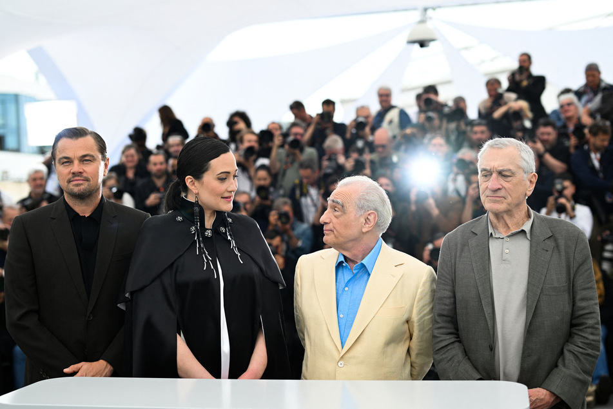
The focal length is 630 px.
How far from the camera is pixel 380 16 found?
25.3 ft

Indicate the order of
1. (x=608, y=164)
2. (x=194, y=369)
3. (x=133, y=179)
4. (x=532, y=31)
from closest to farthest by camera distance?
(x=194, y=369) → (x=608, y=164) → (x=133, y=179) → (x=532, y=31)

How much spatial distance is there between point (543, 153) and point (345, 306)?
3254mm

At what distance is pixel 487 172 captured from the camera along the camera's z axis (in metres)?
2.25

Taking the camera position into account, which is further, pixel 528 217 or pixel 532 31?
pixel 532 31

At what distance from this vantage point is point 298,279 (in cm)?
246

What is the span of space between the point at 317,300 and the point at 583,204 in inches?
124

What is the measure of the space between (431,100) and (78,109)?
4388 mm

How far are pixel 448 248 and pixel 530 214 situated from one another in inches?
12.6

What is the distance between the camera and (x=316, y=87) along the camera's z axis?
790 cm

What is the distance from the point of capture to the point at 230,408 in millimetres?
1500

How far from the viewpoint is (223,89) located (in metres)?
8.16

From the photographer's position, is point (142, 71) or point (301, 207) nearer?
point (301, 207)

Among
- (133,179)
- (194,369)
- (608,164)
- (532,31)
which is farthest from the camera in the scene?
(532,31)

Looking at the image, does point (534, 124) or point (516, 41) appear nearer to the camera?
point (534, 124)

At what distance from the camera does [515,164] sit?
2.21m

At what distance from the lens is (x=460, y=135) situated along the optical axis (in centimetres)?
539

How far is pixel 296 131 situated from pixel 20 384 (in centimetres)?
311

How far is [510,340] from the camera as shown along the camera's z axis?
2182 mm

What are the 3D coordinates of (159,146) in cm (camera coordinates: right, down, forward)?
(-145, -57, 617)

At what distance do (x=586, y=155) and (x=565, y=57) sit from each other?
7.11ft

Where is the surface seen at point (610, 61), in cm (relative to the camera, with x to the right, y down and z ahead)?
(298, -140, 613)

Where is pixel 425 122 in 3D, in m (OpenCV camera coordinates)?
(1.05, -0.73, 5.54)
